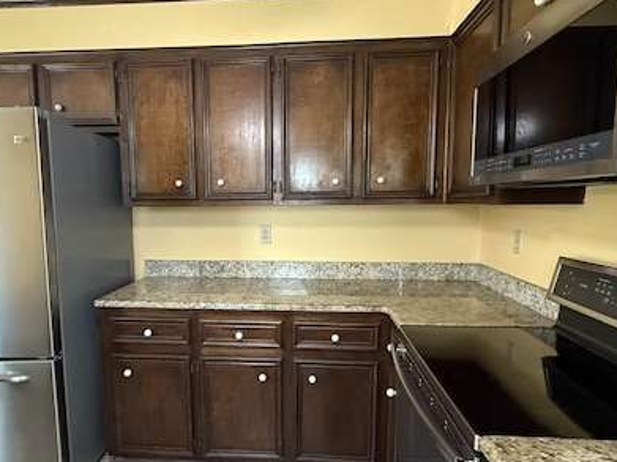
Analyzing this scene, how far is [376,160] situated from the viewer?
8.29ft

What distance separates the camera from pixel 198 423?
233 centimetres

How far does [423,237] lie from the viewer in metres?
2.82

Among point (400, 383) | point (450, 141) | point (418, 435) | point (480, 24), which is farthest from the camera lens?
point (450, 141)

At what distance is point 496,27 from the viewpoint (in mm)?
1834

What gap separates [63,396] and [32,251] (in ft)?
2.35

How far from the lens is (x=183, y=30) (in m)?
2.63

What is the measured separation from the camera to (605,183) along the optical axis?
62.2 inches

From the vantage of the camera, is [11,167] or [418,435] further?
[11,167]

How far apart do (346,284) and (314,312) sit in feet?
1.62

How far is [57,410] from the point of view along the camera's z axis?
6.68 ft

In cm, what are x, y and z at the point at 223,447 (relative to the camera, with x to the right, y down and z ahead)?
(-46, 116, 234)

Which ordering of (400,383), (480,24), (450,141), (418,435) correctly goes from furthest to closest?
(450,141) → (480,24) → (400,383) → (418,435)

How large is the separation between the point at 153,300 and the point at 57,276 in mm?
474

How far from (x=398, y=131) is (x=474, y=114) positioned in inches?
24.8

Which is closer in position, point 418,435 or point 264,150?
point 418,435

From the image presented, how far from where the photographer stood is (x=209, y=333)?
2.28m

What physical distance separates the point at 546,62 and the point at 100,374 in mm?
2474

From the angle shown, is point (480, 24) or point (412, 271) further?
point (412, 271)

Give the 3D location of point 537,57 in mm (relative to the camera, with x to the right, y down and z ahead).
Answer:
(648, -492, 1352)

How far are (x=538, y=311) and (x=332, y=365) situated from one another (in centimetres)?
98

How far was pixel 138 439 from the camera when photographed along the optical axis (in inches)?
92.2

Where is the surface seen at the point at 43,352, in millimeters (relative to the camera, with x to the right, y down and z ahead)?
(-1248, 574, 2008)
